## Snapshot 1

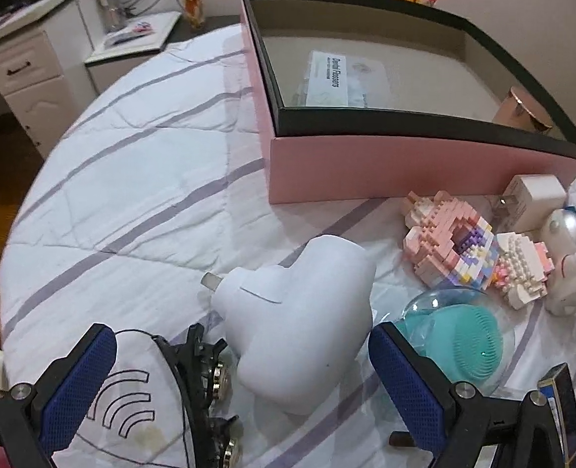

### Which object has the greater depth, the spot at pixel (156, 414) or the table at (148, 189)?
table at (148, 189)

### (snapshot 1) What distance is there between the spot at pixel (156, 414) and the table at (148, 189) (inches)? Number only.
4.6

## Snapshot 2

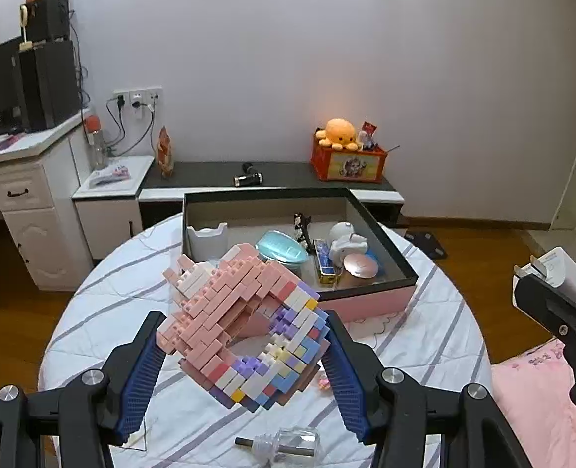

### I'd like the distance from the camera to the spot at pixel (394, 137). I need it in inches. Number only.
62.4

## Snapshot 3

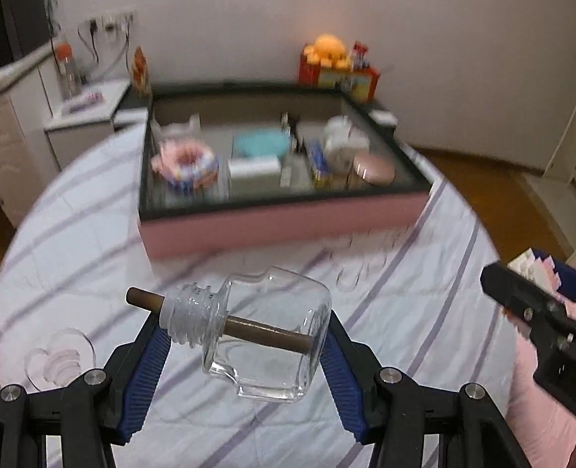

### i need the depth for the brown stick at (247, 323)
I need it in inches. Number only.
4.1

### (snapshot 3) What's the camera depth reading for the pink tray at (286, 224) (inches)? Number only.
10.4

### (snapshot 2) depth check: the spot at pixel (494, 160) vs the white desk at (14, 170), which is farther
spot at pixel (494, 160)

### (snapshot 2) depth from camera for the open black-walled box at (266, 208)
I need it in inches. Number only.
20.1

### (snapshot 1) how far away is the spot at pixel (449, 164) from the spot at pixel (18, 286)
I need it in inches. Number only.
9.8

